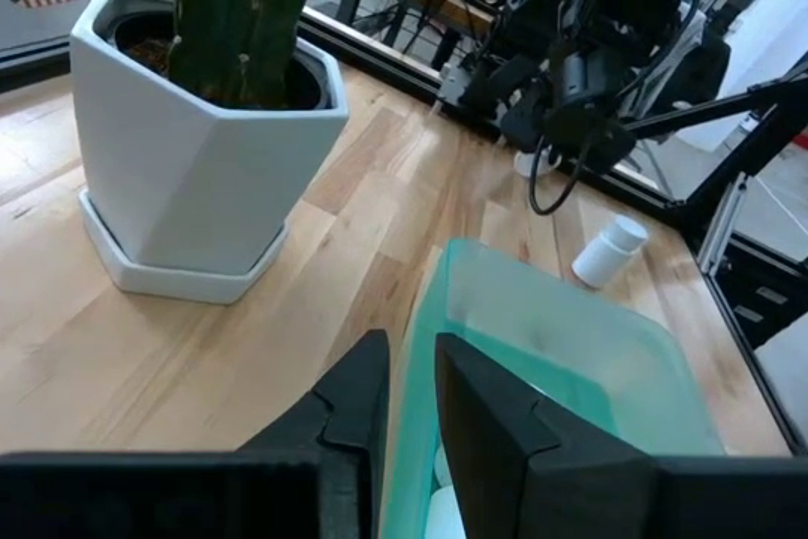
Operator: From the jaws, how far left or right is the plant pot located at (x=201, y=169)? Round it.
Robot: left: 9 centimetres
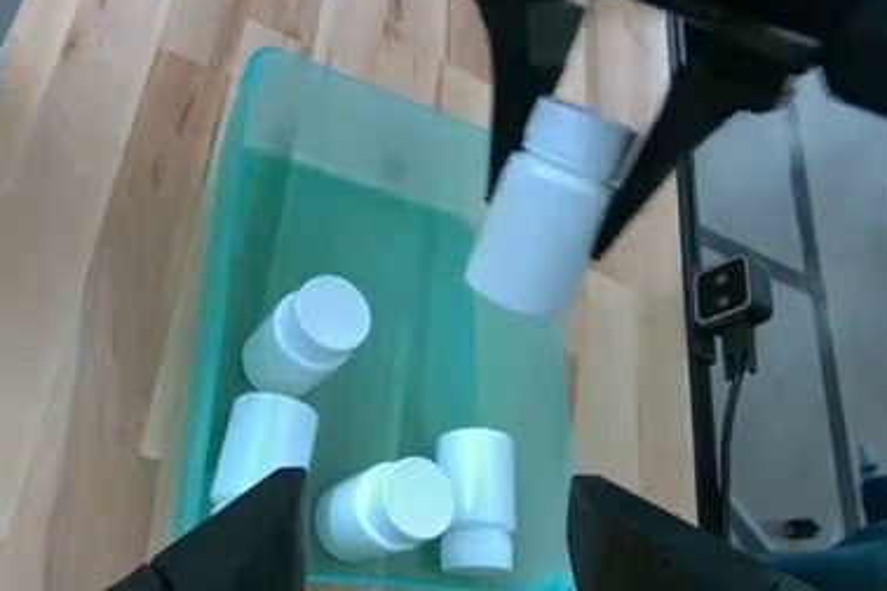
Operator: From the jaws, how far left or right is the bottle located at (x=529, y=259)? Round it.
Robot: right: 4 centimetres
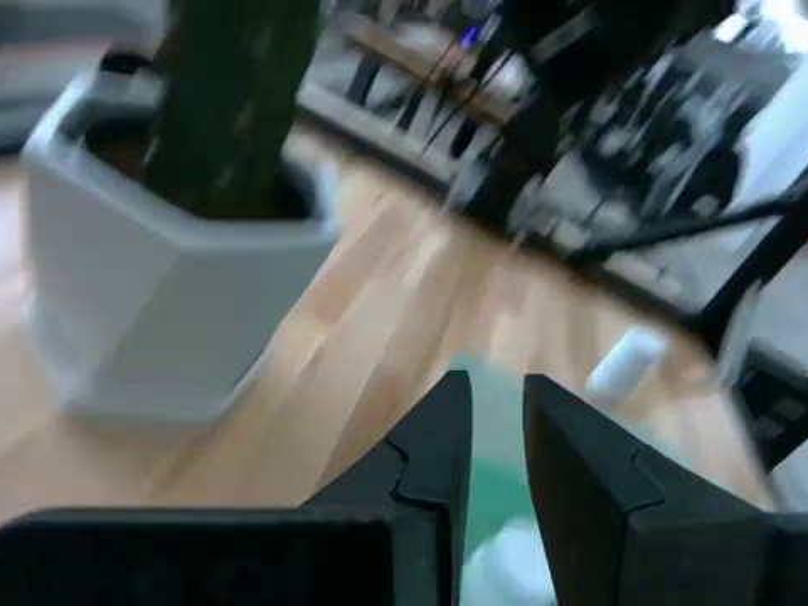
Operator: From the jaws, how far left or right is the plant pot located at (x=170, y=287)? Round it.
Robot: left: 13 centimetres
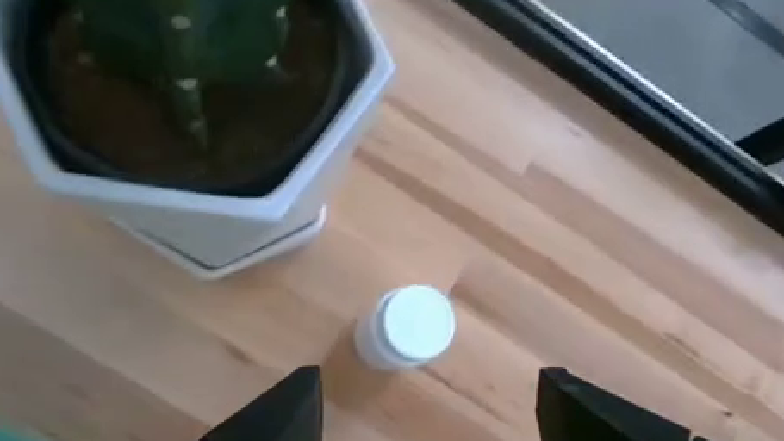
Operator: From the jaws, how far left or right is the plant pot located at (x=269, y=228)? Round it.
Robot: left: 5 centimetres
